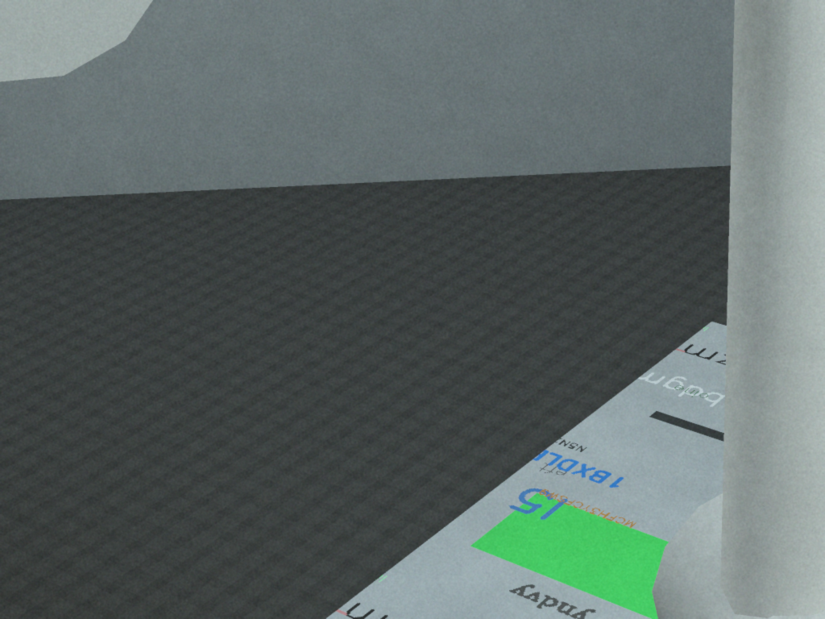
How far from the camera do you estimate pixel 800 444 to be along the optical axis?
21.08 inches

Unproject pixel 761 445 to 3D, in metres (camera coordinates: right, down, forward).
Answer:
(0.104, 0.040, 0.545)

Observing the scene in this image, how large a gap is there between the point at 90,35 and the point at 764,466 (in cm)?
23.4

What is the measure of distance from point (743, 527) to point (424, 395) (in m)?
2.11

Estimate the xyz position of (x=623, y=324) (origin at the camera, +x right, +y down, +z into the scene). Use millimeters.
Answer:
(327, 23, 2849)

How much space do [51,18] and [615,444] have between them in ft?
2.06

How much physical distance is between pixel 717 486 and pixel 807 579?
44.4cm

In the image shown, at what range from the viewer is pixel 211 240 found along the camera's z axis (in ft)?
10.42

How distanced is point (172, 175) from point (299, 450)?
970 mm

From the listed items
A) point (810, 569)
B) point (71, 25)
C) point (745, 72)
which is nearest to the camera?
point (71, 25)

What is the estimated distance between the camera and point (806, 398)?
20.78 inches

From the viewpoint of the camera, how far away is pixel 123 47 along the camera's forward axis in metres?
3.24

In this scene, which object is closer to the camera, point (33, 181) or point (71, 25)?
point (71, 25)

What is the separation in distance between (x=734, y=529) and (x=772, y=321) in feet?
0.26

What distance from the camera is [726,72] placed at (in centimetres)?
332.0

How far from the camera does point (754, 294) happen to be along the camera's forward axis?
1.727ft

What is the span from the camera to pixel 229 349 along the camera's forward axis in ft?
9.23

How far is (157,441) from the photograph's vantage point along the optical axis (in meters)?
2.58

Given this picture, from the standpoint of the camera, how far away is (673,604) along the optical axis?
0.62m

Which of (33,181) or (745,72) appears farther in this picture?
(33,181)

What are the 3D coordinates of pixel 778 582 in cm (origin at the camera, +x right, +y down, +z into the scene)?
(11.2, 8.3, 56.1)

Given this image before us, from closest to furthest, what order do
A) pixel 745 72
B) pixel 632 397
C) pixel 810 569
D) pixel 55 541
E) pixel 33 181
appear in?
pixel 745 72 < pixel 810 569 < pixel 632 397 < pixel 55 541 < pixel 33 181
